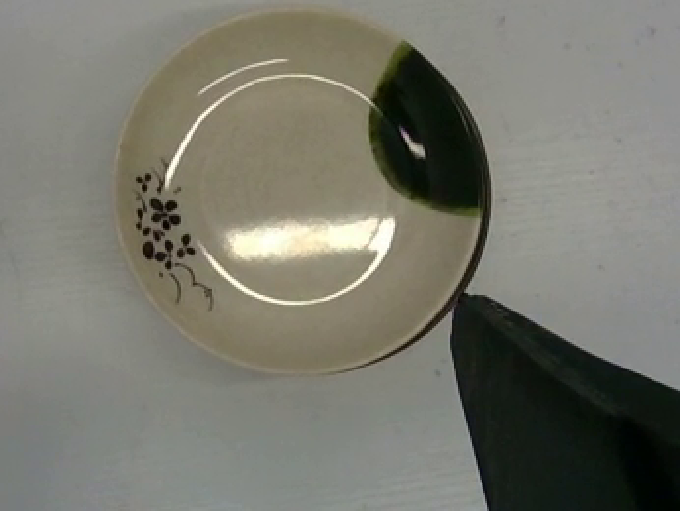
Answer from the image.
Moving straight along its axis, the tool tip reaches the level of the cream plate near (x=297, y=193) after 13.2 cm.
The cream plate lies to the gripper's right.
